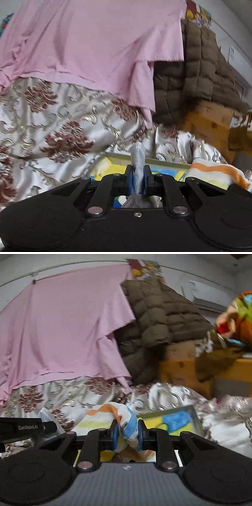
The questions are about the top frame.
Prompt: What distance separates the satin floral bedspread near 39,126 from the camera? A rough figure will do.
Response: 42cm

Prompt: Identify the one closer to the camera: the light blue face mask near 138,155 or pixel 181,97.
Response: The light blue face mask near 138,155

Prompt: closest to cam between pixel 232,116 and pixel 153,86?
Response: Pixel 232,116

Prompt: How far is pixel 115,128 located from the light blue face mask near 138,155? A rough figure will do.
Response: 40cm

